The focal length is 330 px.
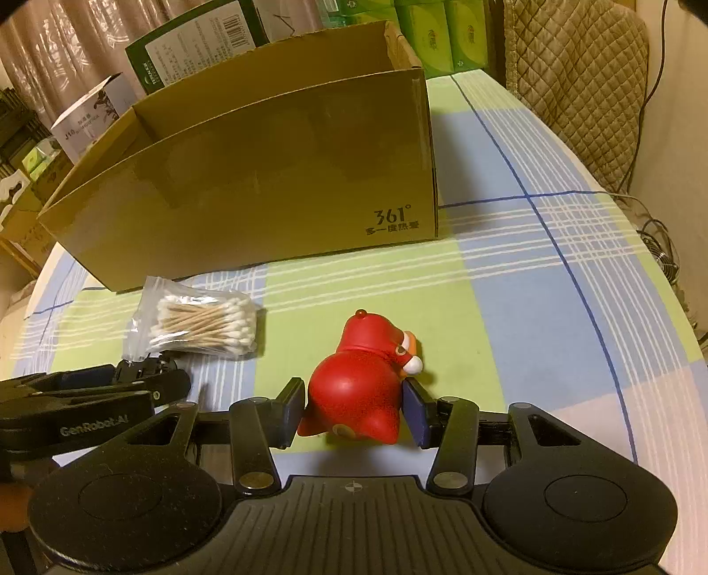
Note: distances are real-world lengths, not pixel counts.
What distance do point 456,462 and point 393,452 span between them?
10.8 cm

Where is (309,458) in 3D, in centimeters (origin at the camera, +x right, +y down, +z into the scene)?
(-2.4, 8.4, 16.9)

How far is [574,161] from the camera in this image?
25.8 cm

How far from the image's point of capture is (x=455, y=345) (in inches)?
7.44

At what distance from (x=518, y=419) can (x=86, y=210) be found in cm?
29.7

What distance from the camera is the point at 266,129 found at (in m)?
0.16

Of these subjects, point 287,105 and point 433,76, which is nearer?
point 287,105

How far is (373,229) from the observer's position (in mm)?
227

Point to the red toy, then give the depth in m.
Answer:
[363,385], 0.125 m

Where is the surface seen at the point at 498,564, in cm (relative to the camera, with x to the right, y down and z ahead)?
(2.2, 3.9, 3.5)

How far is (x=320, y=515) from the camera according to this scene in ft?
0.16

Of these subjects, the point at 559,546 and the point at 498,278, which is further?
the point at 498,278

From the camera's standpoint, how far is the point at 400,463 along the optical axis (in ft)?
0.52

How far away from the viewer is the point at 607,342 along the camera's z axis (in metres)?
0.16

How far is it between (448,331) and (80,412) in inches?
7.92

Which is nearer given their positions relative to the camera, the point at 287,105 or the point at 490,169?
the point at 287,105

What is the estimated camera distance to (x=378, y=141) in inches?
6.55

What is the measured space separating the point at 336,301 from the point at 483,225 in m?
0.13
